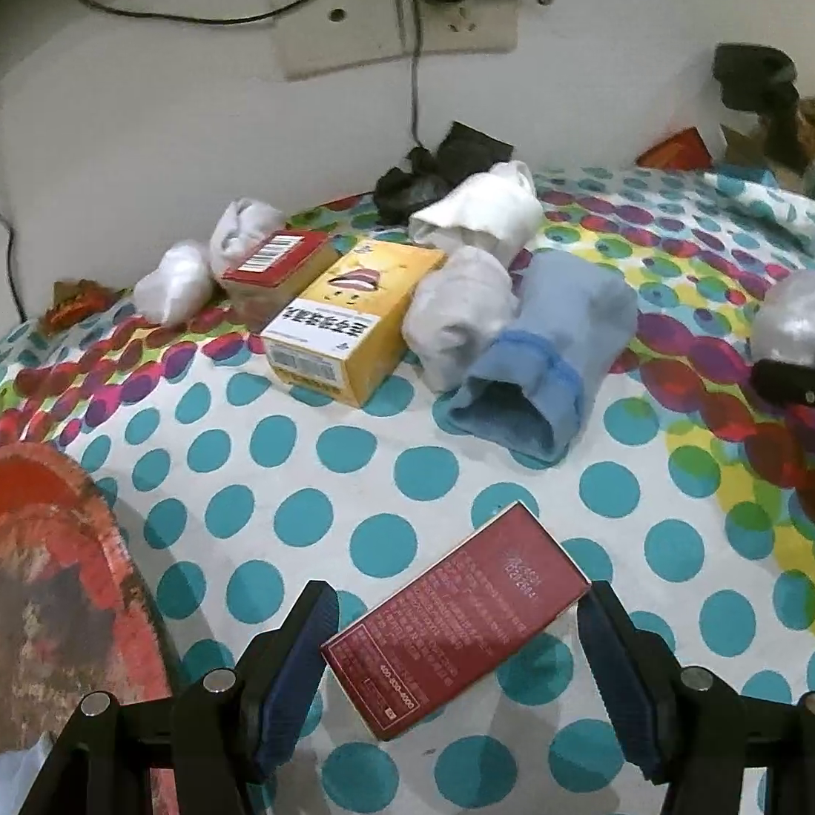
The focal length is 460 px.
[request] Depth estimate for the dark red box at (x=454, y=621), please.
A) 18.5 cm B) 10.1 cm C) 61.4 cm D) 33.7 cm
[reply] B
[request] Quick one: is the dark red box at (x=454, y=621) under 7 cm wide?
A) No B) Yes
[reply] B
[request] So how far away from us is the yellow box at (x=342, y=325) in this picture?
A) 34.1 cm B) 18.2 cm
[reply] B
